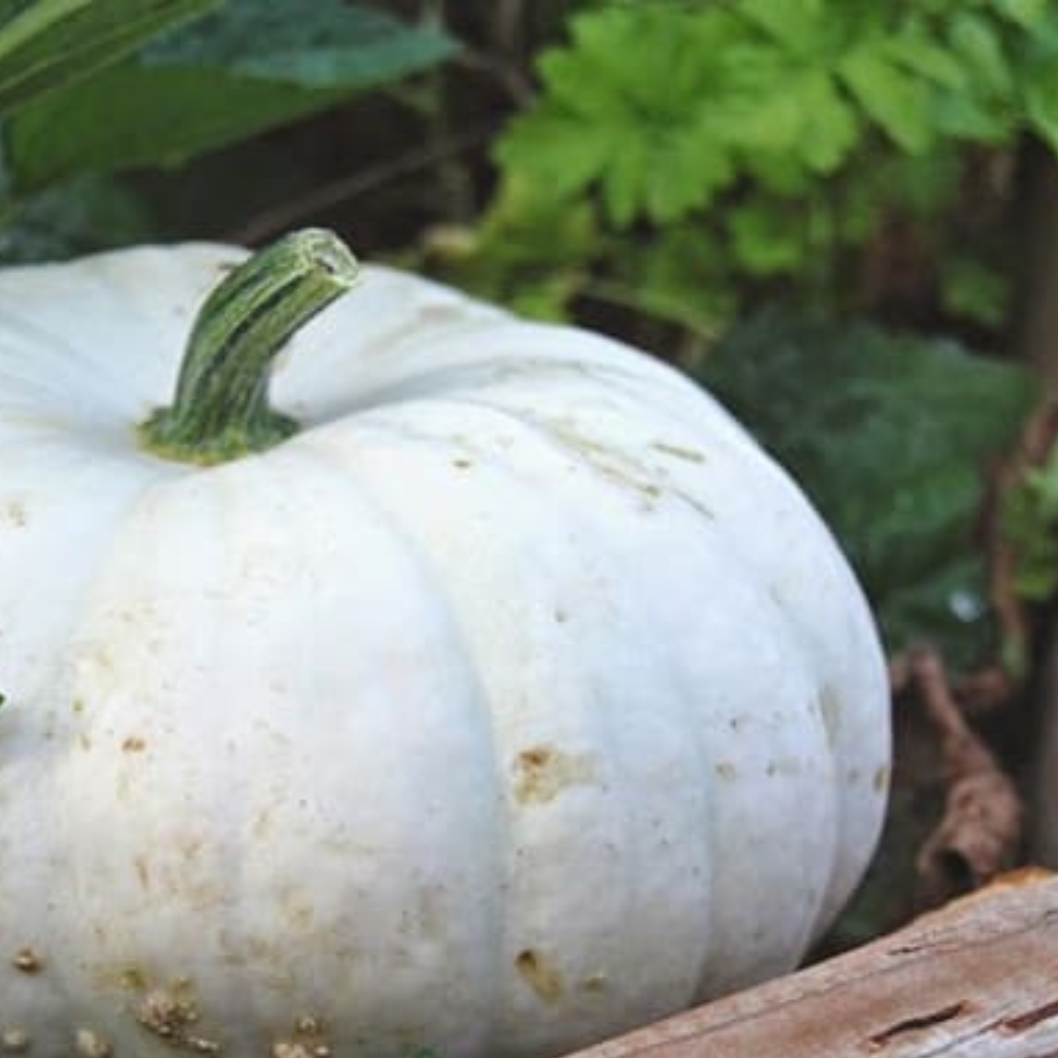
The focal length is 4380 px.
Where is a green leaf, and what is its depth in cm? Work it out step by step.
Location: (887, 456)
Edge pixels: (778, 312), (995, 651)
Size in pixels = sqrt((995 - 778)^2 + (651 - 312)^2) = 403 px
True size ≈ 9.7 cm
Depth = focal length * true size / size in pixels = 4380 * 9.7 / 403 = 105.4 cm
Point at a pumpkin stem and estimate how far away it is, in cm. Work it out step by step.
Location: (248, 348)
Edge pixels: (179, 459), (320, 229)
Size in pixels = sqrt((320 - 179)^2 + (459 - 229)^2) = 270 px
True size ≈ 5.1 cm
Depth = focal length * true size / size in pixels = 4380 * 5.1 / 270 = 82.7 cm
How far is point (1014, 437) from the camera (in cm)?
106.6
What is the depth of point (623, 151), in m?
1.061
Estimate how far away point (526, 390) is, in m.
0.857
